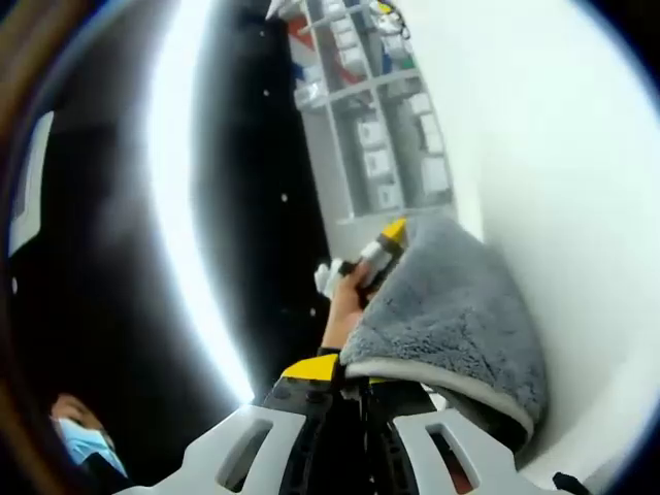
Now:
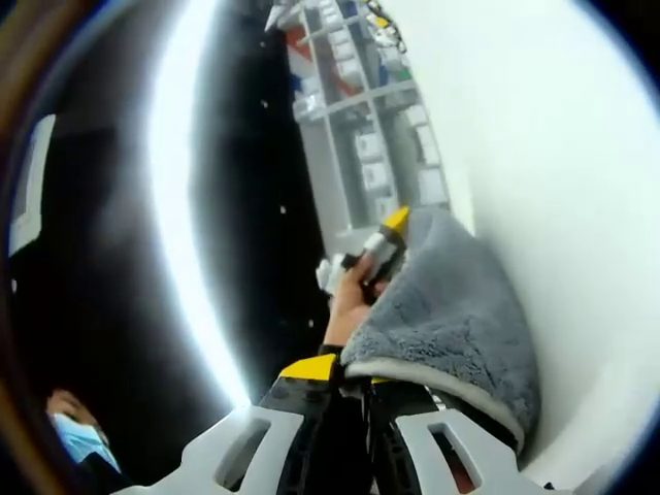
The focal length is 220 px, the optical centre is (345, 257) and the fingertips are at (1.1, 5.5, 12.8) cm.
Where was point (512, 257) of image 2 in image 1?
[514, 245]
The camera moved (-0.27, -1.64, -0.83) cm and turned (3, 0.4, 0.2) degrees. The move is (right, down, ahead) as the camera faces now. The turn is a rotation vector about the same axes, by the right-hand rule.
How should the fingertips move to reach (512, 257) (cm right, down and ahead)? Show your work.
In image 1: (514, 245)
Lens distortion: too large to triangulate
Depth ≈ 15.0 cm
Right of the camera ≈ 14.4 cm
Down from the camera ≈ 0.0 cm
Offset = (right, down, depth) − fingertips = (14.4, 0.0, 15.0) − (1.1, 5.5, 12.8) = (13.3, -5.5, 2.2) cm
Between the fingers? no
